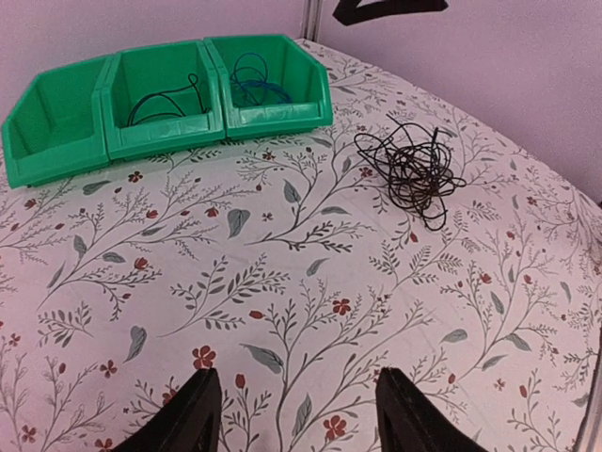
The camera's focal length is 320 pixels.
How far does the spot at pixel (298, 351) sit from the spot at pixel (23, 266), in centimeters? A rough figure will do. About 25 cm
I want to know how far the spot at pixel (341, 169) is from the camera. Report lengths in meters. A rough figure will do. About 0.33 m
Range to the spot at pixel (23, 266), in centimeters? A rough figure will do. About 21 cm
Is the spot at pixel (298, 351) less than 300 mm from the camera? Yes
